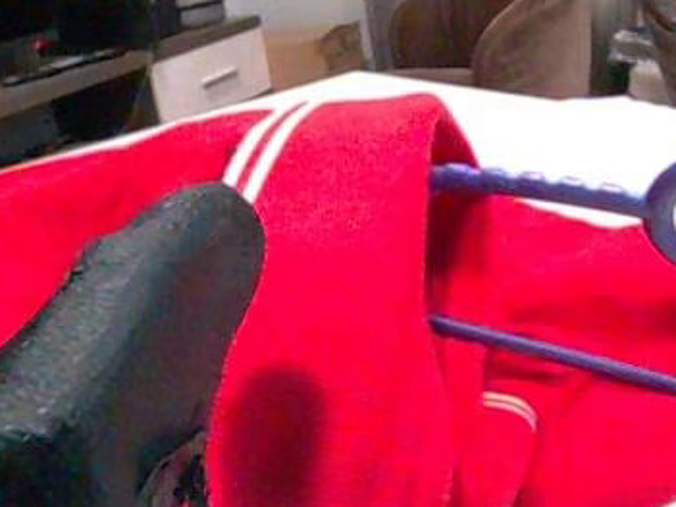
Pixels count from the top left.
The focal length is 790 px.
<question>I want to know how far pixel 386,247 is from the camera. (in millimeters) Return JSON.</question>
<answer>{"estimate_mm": 163}</answer>
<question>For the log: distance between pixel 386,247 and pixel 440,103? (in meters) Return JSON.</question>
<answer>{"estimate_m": 0.054}</answer>
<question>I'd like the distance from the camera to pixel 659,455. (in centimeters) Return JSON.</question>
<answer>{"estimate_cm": 22.9}</answer>
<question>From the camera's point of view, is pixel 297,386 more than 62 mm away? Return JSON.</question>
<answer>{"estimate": true}</answer>
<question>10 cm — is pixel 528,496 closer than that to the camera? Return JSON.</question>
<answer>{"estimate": false}</answer>
